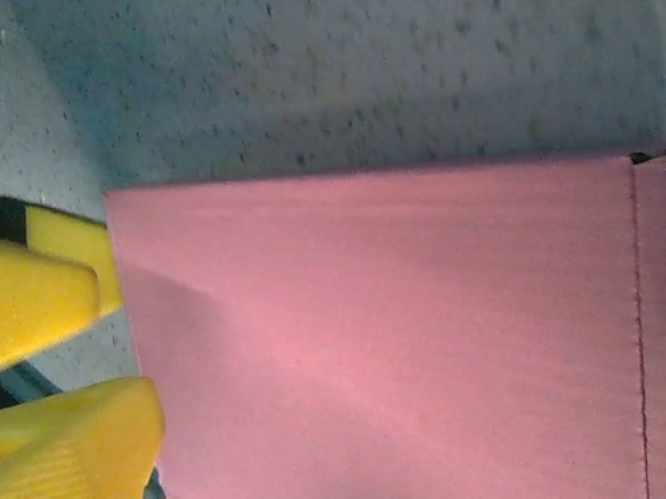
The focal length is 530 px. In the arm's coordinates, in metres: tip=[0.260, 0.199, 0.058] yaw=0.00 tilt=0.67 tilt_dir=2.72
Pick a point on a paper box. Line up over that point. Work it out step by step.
Paper box: pixel (384, 337)
Going straight down, the gripper lands at: (469, 364)
Offset right in the image: about -0.023 m
Offset up in the image: about 0.000 m
Image right, in the arm's axes = (cos(yaw), sin(yaw)) = (cos(0.00), sin(0.00)) = (1.000, 0.000)
Image up, in the arm's axes = (-sin(yaw), cos(yaw)) = (0.000, 1.000)
Move = offset right * image right + offset up * image up = -0.023 * (1.000, 0.000) + 0.000 * (0.000, 1.000) = (-0.023, 0.000) m
Target = tip + move = (0.260, 0.199) + (-0.023, 0.000) = (0.237, 0.199) m
Length of the move = sqrt((-0.023)^2 + 0.000^2) = 0.023 m
Lined up to begin with (within 0.02 m)? 0.023 >= 0.02, so no
